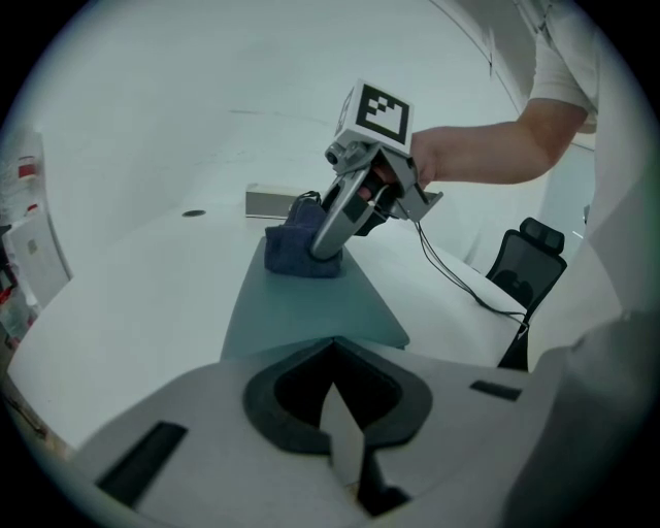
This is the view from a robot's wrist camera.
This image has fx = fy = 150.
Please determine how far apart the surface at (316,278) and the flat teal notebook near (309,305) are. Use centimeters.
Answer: About 4cm
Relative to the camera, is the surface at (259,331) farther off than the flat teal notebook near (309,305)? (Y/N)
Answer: N
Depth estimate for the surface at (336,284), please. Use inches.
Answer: About 7in
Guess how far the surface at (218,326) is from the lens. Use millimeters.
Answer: About 115mm
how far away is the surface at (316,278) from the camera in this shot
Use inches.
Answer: About 7in
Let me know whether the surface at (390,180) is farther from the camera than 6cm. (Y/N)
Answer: Y
